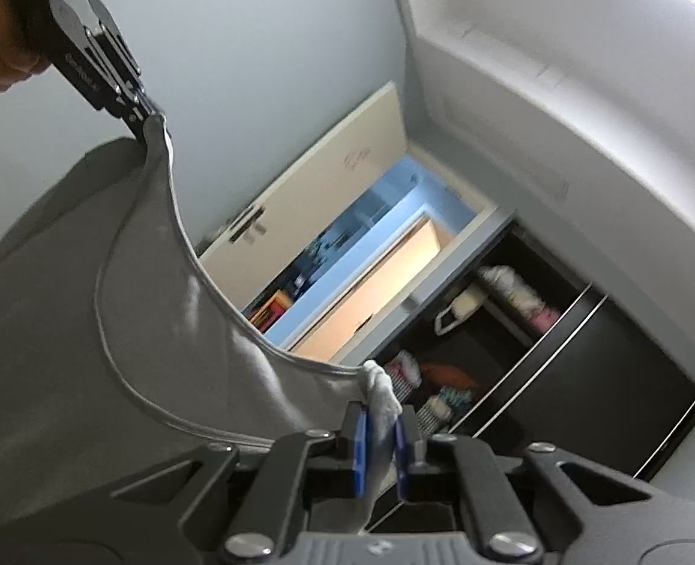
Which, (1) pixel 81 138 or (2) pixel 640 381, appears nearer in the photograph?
(1) pixel 81 138

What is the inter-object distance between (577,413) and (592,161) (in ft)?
4.851

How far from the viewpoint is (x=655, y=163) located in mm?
1770

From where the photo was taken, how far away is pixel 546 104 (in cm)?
205.1

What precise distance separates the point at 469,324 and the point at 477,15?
2.089m

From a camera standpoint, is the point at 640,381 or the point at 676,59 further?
the point at 640,381

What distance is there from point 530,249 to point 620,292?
0.706 m

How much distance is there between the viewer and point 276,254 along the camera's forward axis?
2.927 metres

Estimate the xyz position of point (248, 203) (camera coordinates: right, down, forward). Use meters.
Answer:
(-0.580, -0.462, 2.551)

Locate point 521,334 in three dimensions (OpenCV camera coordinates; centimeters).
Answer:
(117.6, 34.7, 288.0)

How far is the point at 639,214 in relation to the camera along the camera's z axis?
194.8 cm

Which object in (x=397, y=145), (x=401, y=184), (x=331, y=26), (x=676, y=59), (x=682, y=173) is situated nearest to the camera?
(x=676, y=59)

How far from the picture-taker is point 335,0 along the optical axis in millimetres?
2006

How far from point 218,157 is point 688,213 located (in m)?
2.335

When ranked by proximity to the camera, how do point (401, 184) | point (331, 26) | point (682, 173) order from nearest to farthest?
point (682, 173)
point (331, 26)
point (401, 184)

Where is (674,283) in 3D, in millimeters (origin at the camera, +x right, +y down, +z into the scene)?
(1821, -22, 2034)

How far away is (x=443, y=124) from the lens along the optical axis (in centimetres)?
313.0

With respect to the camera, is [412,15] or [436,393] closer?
[412,15]

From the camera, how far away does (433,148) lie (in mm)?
3168

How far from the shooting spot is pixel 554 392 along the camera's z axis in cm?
246.6

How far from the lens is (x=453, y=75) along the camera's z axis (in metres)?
2.525

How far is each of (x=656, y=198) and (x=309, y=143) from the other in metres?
1.923

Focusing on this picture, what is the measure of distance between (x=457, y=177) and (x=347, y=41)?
4.203 feet
